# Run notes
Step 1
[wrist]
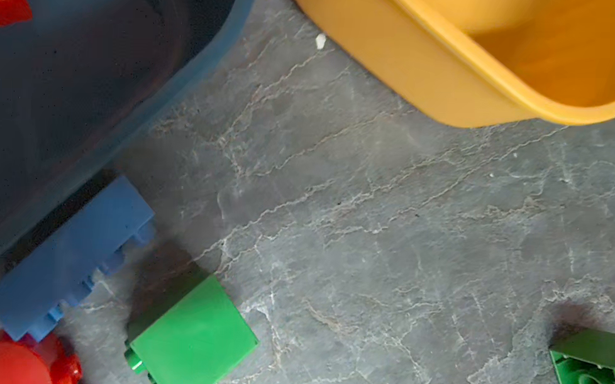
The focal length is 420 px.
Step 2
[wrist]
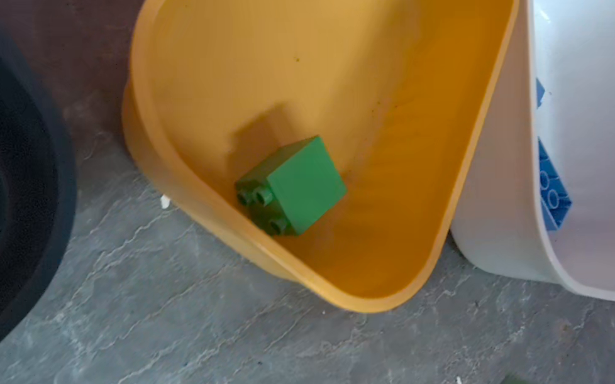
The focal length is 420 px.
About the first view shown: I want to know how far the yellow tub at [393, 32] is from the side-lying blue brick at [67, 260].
distance from the yellow tub at [393, 32] to the side-lying blue brick at [67, 260] is roughly 14.8 centimeters
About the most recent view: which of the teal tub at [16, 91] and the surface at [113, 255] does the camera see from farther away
As for the teal tub at [16, 91] and the surface at [113, 255], the farther away is the surface at [113, 255].
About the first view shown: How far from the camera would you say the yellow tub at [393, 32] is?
By my estimate, the yellow tub at [393, 32] is 17.8 centimeters from the camera.
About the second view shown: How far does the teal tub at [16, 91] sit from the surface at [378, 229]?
A straight line from the surface at [378, 229] to the teal tub at [16, 91] would be 18.3 centimeters long.
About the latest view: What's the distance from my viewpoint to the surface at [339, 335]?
The depth of the surface at [339, 335] is 25.9 centimeters.
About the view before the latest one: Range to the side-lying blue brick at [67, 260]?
The distance between the lens and the side-lying blue brick at [67, 260] is 13.6 centimeters.
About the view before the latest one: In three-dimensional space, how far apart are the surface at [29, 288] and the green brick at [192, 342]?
The segment joining the surface at [29, 288] and the green brick at [192, 342] has a length of 6.1 centimeters.
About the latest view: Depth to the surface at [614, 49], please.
From where the picture was taken, the surface at [614, 49] is about 40.3 centimeters away.
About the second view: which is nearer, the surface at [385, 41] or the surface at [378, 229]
Of the two, the surface at [385, 41] and the surface at [378, 229], the one nearest the camera is the surface at [378, 229].
